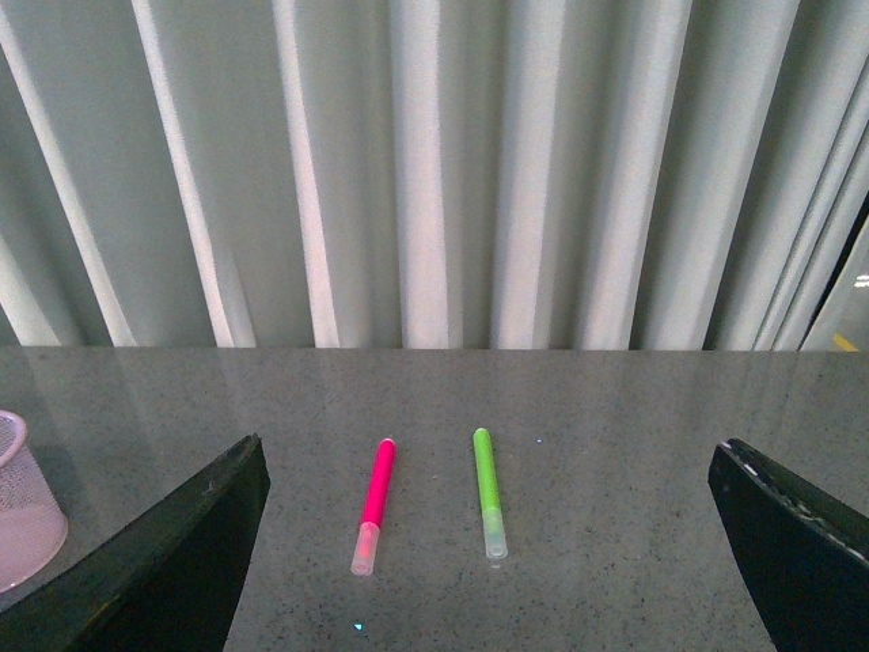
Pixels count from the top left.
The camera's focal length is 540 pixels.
> Please tell me if, in the camera image, the end effector must shift up or down to be aimed at the pink pen.
down
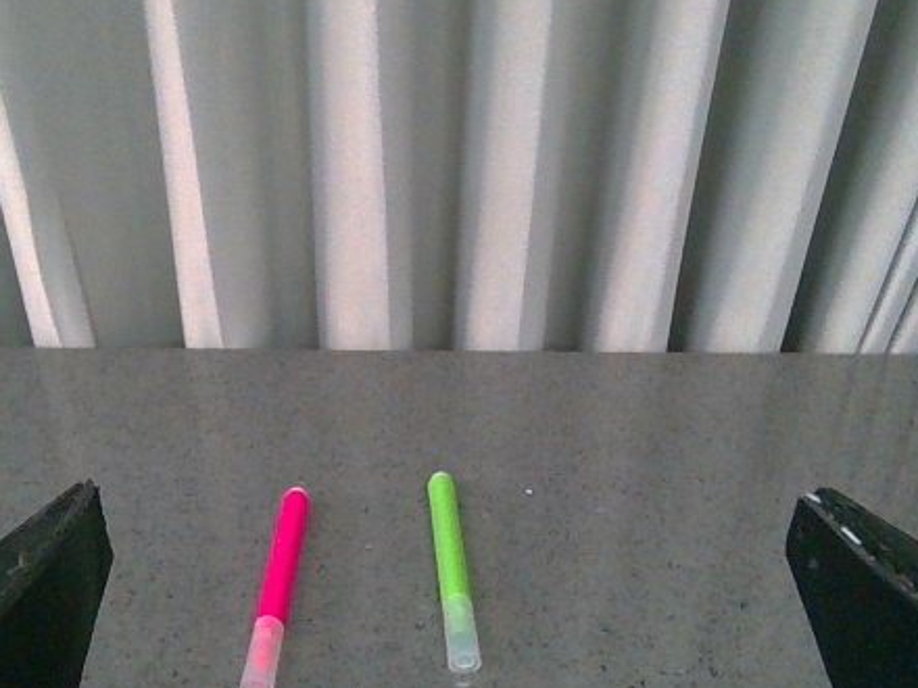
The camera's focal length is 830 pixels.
> Please tell me if, in the camera image, the end effector must shift up or down to be aimed at the pink pen.
down
